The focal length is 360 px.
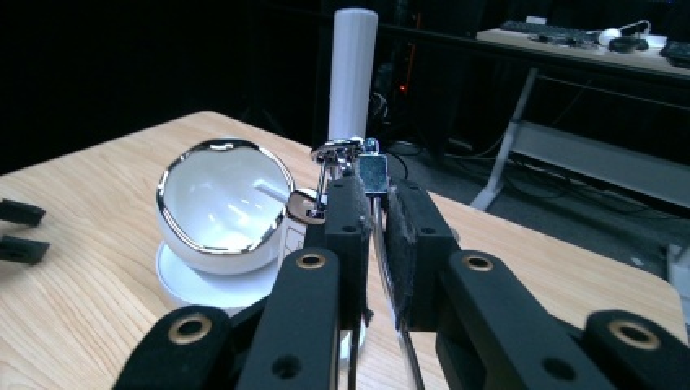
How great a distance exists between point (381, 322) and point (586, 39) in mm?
1272

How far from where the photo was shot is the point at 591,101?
1514 mm

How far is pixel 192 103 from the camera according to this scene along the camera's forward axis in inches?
53.58

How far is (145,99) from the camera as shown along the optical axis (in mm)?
1202

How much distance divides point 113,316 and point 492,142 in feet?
6.67

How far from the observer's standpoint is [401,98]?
2.08 meters

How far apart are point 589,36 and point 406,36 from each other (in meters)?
0.65

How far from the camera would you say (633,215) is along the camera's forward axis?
1.69 metres

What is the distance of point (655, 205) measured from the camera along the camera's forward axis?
168.3cm

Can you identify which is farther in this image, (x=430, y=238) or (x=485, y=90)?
(x=485, y=90)

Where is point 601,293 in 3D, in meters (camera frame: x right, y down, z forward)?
(0.275, 0.106, 0.375)

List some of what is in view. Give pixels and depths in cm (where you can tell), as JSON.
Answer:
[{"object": "post", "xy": [350, 73], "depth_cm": 17.7}, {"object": "thin metal ring", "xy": [379, 244]}, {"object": "bowl", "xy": [223, 202], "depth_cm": 38.5}]

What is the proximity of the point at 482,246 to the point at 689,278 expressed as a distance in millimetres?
1373

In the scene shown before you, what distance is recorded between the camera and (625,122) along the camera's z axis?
1469mm

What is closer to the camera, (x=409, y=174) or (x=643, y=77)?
(x=643, y=77)

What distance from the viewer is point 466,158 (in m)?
2.04

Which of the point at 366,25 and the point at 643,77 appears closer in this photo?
the point at 366,25

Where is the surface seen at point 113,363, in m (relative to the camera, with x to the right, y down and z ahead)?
(-0.187, 0.137, 0.284)
